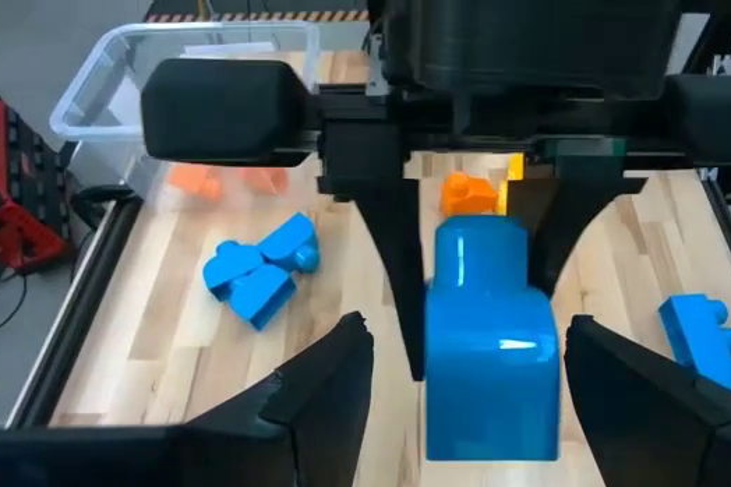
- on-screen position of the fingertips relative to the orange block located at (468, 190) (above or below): below
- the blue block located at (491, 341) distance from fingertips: 5 millimeters
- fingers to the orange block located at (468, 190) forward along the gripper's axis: 426 millimeters
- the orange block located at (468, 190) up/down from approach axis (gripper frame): down: 54 millimeters
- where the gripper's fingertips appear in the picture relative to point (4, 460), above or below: above
